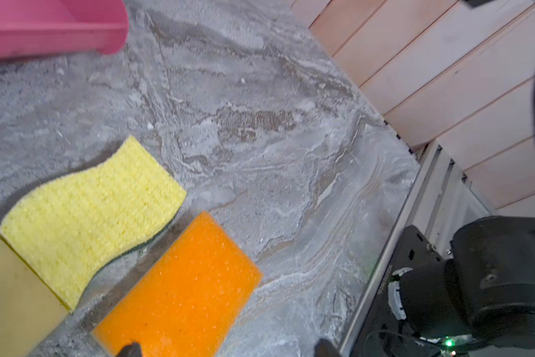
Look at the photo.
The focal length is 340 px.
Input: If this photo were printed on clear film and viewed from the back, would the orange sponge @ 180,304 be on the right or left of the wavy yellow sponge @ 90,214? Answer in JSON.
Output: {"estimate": "left"}
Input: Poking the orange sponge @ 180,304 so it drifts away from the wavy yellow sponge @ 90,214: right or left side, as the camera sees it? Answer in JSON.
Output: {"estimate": "left"}
